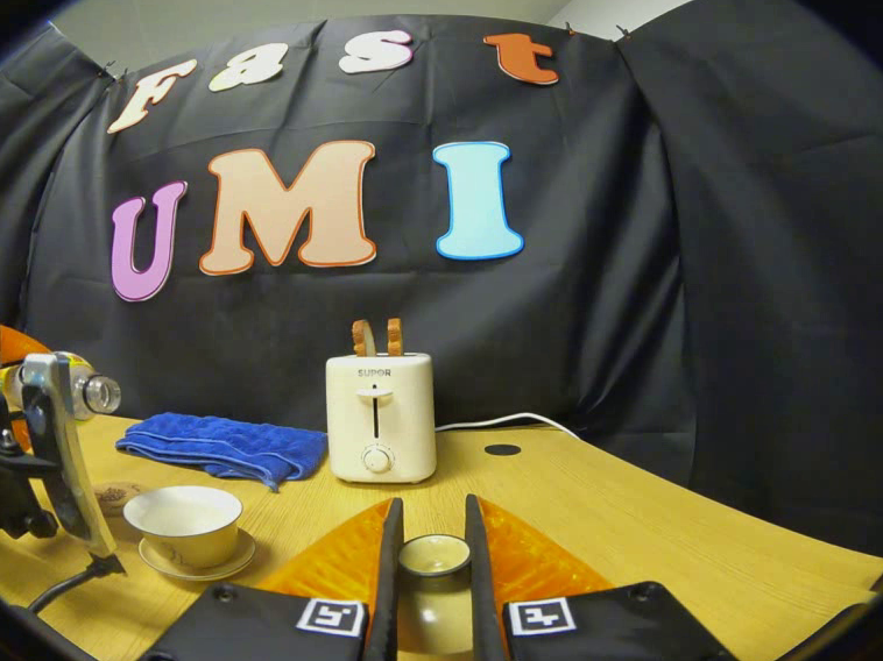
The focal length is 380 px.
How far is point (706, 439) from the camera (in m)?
0.567
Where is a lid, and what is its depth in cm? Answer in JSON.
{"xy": [435, 555], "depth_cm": 11.0}
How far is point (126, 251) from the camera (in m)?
0.658
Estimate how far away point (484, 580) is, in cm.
8.2
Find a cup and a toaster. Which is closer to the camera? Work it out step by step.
Cup: pixel (183, 521), depth ≈ 19.4 cm
Toaster: pixel (381, 417), depth ≈ 41.7 cm
Compare the depths: 19.4 < 41.7
Answer: cup
